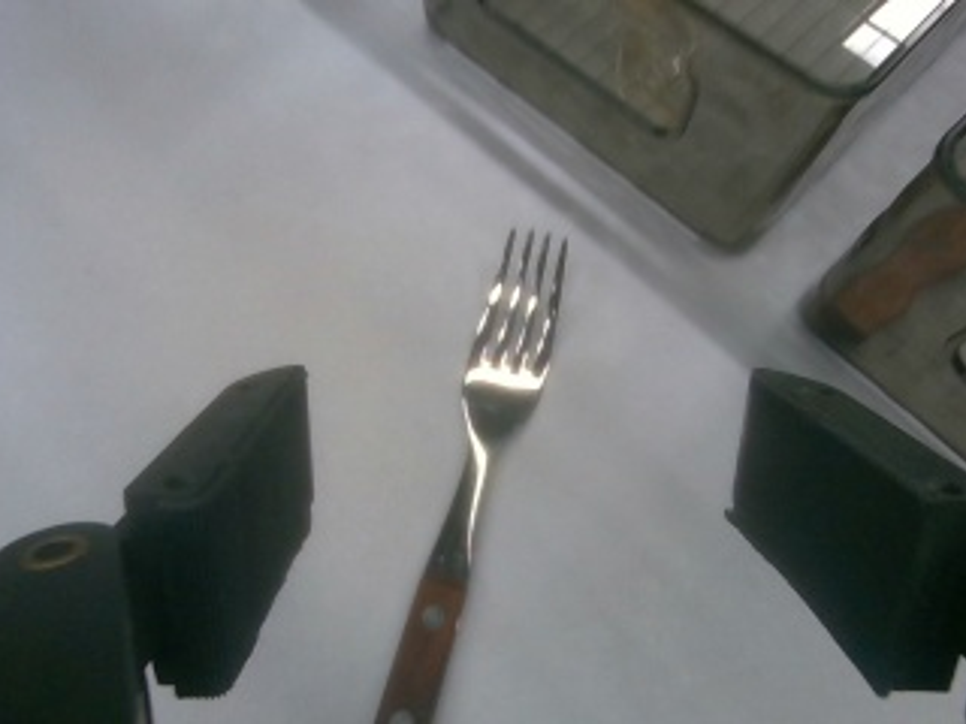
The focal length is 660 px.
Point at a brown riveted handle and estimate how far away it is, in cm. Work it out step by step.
Location: (415, 686)
Opposite edges: (400, 646), (449, 660)
Size in the image = √((449 − 400)² + (660 − 646)²) = 51 px
Actual size ≈ 1.4 cm
Depth = focal length × actual size ÷ size in the image = 660 × 1.4 ÷ 51 = 18.1 cm
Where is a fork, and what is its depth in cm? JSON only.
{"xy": [505, 369], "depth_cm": 20.5}
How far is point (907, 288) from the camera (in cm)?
16.1
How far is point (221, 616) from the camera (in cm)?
6.9
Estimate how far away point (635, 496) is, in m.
0.190
